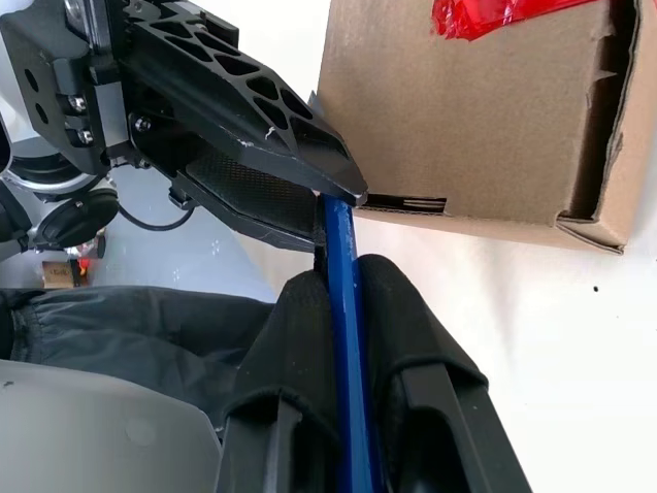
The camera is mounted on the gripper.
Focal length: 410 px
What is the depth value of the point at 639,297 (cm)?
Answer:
12.8 centimeters
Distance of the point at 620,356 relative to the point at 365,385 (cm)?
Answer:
10.9 centimeters
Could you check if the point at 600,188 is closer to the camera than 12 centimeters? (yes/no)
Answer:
yes
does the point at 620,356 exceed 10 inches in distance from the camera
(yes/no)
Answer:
no
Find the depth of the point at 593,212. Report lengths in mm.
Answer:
90 millimeters
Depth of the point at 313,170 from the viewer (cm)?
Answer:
9.9 centimeters
